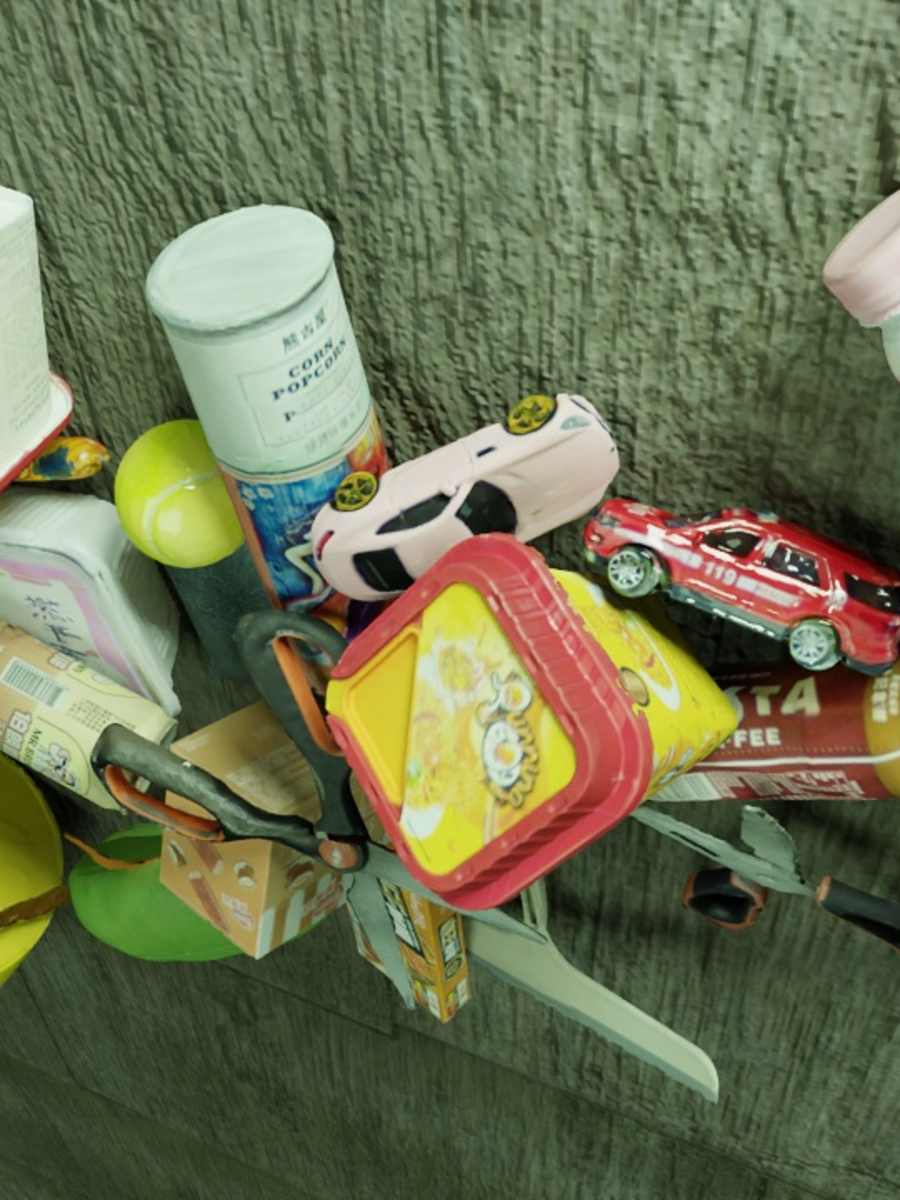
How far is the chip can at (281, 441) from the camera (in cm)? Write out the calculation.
Opposite edges: (185, 230), (340, 622)
Physical span across the line of sight: about 17.3 cm
Span in the image = sqrt((340 - 185)^2 + (622 - 230)^2) = 422 px
Focal length: about 1530 px
Depth = focal length * physical span / span in the image = 1530 * 17.3 / 422 = 62.7 cm
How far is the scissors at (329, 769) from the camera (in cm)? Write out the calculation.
Opposite edges: (90, 754), (408, 973)
Physical span across the line of sight: about 17.4 cm
Span in the image = sqrt((408 - 90)^2 + (973 - 754)^2) = 386 px
Depth = focal length * physical span / span in the image = 1530 * 17.4 / 386 = 69.0 cm
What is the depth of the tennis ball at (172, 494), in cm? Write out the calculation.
Opposite edges: (151, 428), (206, 567)
Physical span across the line of sight: about 6.6 cm
Span in the image = sqrt((206 - 151)^2 + (567 - 428)^2) = 149 px
Depth = focal length * physical span / span in the image = 1530 * 6.6 / 149 = 67.8 cm
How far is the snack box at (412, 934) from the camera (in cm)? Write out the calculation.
Opposite edges: (347, 875), (470, 998)
Physical span across the line of sight: about 10.0 cm
Span in the image = sqrt((470 - 347)^2 + (998 - 875)^2) = 174 px
Depth = focal length * physical span / span in the image = 1530 * 10.0 / 174 = 87.9 cm
